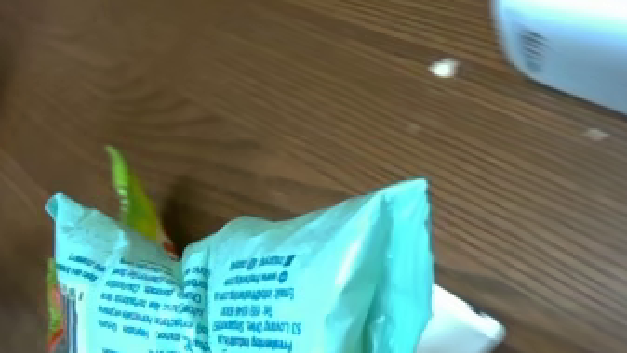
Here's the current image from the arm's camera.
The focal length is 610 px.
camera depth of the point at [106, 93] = 50 cm
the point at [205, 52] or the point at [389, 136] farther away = the point at [205, 52]
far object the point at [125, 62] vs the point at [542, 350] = the point at [125, 62]
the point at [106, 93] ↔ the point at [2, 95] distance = 16 cm
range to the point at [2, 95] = 59 cm
